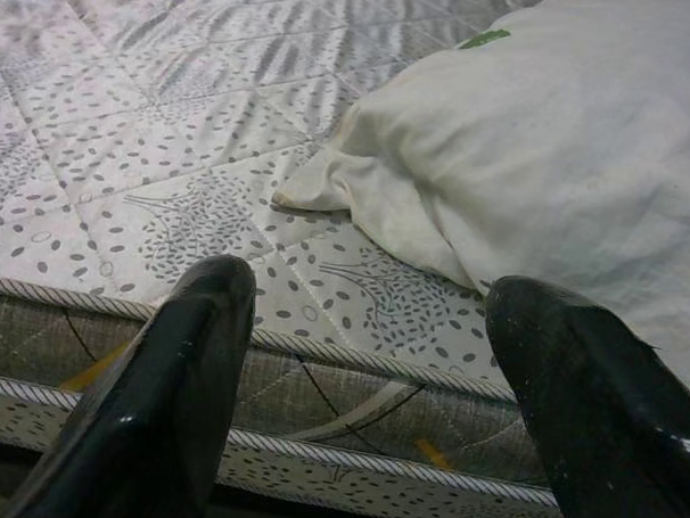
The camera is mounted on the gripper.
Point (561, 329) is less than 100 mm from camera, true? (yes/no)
yes

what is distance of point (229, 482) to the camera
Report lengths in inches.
15.3

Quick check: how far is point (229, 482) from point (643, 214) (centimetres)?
36.0

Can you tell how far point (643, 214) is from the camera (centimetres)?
23.5

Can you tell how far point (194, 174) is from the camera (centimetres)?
36.0

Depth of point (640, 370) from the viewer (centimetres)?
6.3

